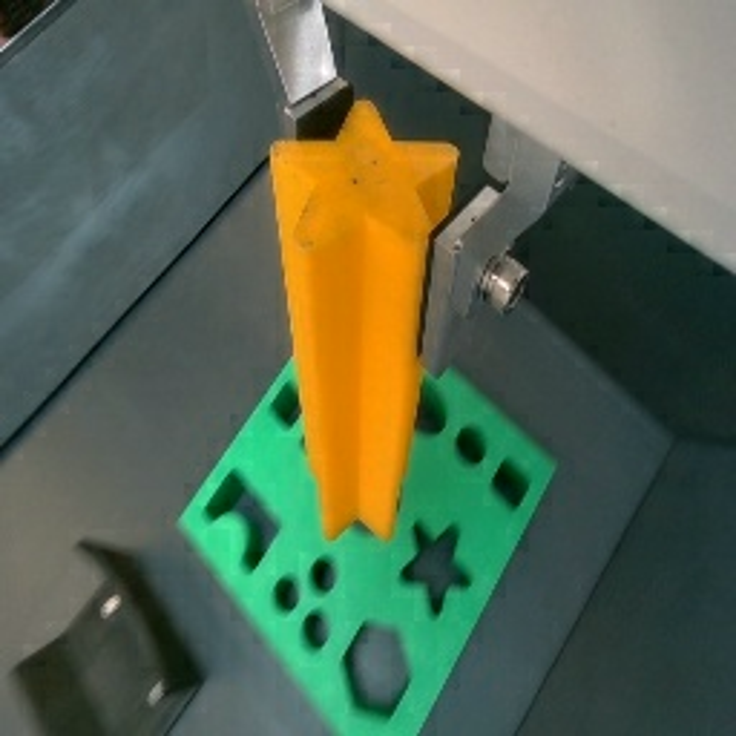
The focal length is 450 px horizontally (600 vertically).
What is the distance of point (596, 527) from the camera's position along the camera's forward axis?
1.321 feet

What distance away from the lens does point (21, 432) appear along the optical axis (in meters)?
0.48

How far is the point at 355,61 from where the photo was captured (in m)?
0.49

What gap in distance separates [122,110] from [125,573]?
36.1 cm

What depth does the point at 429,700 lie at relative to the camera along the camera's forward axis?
33.2 cm

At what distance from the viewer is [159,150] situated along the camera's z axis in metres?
0.50

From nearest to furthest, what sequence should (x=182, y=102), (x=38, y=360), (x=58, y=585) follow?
1. (x=58, y=585)
2. (x=38, y=360)
3. (x=182, y=102)

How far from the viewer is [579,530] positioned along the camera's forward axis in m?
0.40

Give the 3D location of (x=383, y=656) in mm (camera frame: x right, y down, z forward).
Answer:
(21, 187, 385)

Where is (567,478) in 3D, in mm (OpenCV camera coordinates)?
(195, 78, 417)

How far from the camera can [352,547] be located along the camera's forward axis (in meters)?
0.37

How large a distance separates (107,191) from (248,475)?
0.29m

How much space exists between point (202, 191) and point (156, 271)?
0.09 metres

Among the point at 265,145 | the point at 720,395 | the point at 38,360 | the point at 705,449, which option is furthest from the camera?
the point at 265,145

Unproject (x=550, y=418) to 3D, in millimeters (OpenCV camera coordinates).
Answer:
(185, 37, 435)

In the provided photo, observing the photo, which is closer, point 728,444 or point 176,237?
point 728,444

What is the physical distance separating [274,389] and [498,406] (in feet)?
0.72

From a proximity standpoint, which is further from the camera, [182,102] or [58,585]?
[182,102]

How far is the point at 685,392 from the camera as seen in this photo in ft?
1.25

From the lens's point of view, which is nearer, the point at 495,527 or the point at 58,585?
the point at 495,527

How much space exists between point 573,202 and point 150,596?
45.1 cm

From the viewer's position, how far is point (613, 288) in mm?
382

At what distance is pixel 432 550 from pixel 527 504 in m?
0.09
